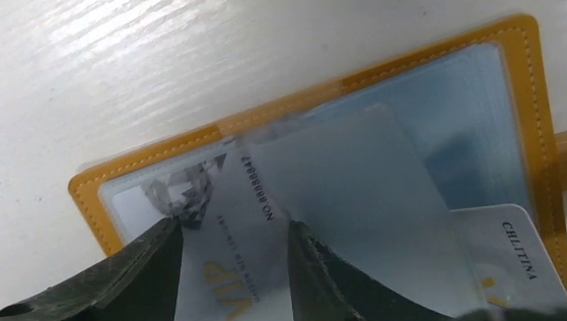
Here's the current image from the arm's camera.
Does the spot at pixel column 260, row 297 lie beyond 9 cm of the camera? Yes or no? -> Yes.
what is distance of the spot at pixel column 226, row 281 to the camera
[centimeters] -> 17
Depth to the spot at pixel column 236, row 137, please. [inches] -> 6
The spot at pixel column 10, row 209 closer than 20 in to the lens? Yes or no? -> Yes.
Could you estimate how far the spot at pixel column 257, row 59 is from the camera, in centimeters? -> 14
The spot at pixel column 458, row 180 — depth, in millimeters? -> 154
